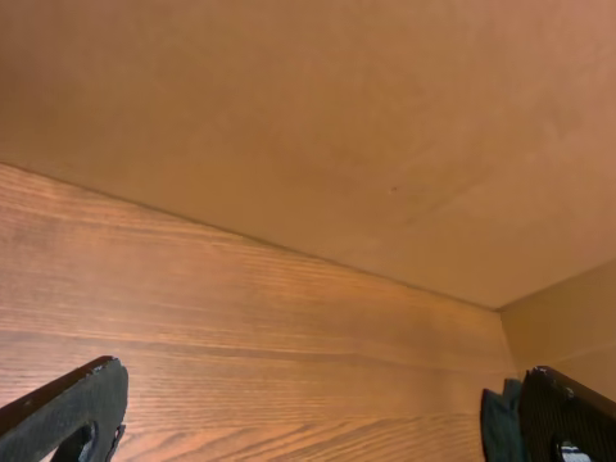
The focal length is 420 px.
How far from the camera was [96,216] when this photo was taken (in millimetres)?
474

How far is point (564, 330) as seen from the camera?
3.378 ft

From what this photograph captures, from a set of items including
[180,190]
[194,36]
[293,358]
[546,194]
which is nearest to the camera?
[194,36]

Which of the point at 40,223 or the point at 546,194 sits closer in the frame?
the point at 40,223

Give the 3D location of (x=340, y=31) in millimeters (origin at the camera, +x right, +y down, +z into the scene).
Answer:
(26, -159, 330)

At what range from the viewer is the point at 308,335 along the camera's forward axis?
620 mm

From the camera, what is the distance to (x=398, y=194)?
56.1 cm

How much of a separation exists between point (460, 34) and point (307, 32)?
0.426 ft

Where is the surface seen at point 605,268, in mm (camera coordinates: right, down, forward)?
(738, 94, 994)

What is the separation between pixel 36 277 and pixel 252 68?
11.24 inches

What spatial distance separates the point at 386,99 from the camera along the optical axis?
0.402 meters

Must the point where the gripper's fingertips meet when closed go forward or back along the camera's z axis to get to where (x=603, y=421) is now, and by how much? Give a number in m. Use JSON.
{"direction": "back", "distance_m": 0.029}

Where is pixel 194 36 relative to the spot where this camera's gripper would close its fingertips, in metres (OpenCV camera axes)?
(-0.090, -0.183, 0.226)

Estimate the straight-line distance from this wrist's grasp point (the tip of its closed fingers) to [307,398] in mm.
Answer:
514

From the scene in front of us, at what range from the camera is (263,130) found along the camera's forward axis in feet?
1.382

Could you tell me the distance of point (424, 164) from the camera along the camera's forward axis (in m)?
0.507

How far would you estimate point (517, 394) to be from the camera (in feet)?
3.296

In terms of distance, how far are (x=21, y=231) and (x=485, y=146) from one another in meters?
0.510

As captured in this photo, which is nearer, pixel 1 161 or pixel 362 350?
pixel 1 161

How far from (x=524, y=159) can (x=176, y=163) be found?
1.411 ft

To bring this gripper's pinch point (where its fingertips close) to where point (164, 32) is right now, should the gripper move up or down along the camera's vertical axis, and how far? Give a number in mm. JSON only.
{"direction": "up", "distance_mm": 183}

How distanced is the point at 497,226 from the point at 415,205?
20.0 centimetres

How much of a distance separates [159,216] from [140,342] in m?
0.158

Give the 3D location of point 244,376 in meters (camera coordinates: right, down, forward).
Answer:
(-0.078, 0.180, 0.519)

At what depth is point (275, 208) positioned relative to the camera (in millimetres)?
555

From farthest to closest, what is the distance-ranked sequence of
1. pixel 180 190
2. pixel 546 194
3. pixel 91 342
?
1. pixel 546 194
2. pixel 180 190
3. pixel 91 342
